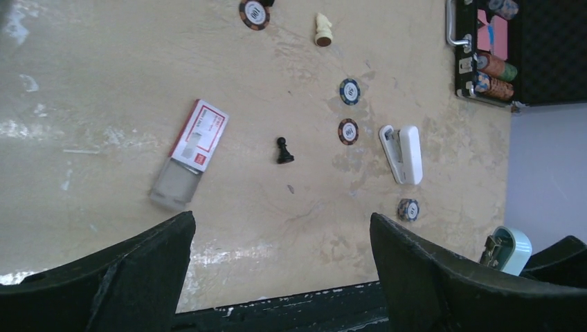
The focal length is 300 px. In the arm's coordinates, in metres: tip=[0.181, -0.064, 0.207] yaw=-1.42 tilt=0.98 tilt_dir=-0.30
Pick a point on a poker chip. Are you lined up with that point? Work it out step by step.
Poker chip: pixel (347, 127)
Where the gripper would land if it went straight down: (185, 191)
Offset right in the picture ~ 0.230 m
Offset up in the picture ~ 0.087 m
Picture right, in the arm's axes = (cos(yaw), sin(yaw)) = (cos(-1.42), sin(-1.42)) = (0.150, -0.989)
Picture up, in the arm's axes = (-sin(yaw), cos(yaw)) = (0.989, 0.150)
Move = offset right * picture right + offset up * picture up = 0.230 * (0.150, -0.989) + 0.087 * (0.989, 0.150) = (0.121, -0.214) m
New position = tip + move = (0.181, -0.064) + (0.121, -0.214) = (0.302, -0.278) m
Distance to move = sqrt(0.121**2 + (-0.214)**2) = 0.246 m
Lined up (within 0.02 m)? 0.246 >= 0.02, so no
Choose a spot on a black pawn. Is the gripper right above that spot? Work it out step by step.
Black pawn: pixel (286, 158)
Where the gripper would land if it went straight down: (185, 191)
Offset right in the picture ~ 0.115 m
Offset up in the picture ~ 0.037 m
Picture right, in the arm's axes = (cos(yaw), sin(yaw)) = (cos(-1.42), sin(-1.42)) = (0.150, -0.989)
Picture up, in the arm's axes = (-sin(yaw), cos(yaw)) = (0.989, 0.150)
Move = offset right * picture right + offset up * picture up = 0.115 * (0.150, -0.989) + 0.037 * (0.989, 0.150) = (0.054, -0.108) m
New position = tip + move = (0.181, -0.064) + (0.054, -0.108) = (0.235, -0.172) m
Distance to move = sqrt(0.054**2 + (-0.108)**2) = 0.121 m
Lined up (within 0.02 m)? 0.121 >= 0.02, so no
